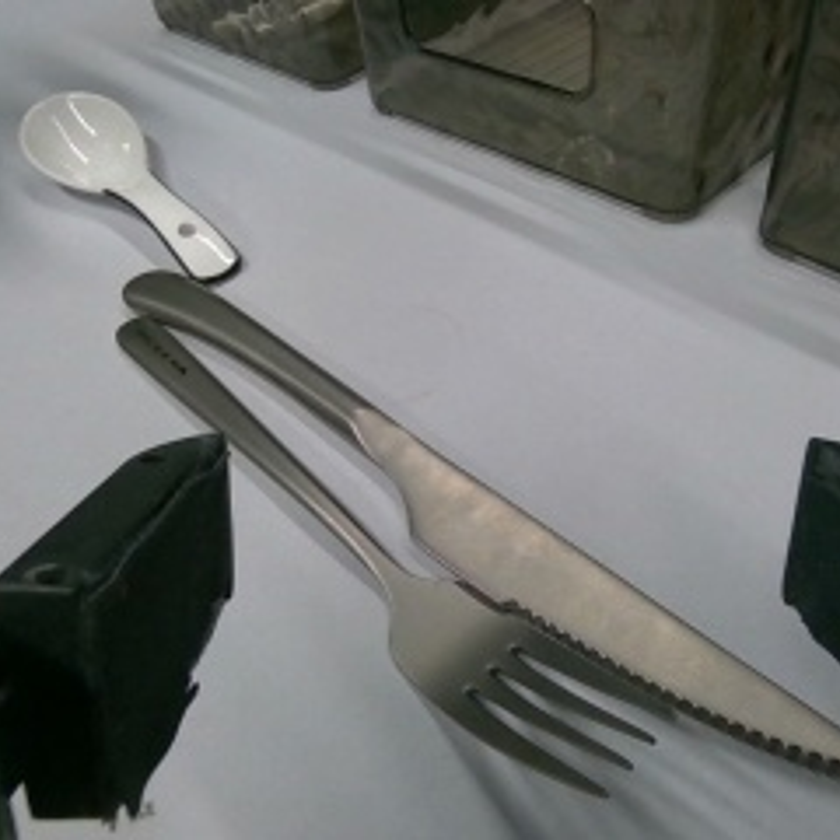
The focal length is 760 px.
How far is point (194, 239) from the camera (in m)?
0.254
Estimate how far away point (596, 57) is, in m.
0.218
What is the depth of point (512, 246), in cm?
23.5
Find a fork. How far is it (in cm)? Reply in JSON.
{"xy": [467, 649], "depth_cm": 14.7}
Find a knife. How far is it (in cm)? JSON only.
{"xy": [530, 568], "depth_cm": 15.8}
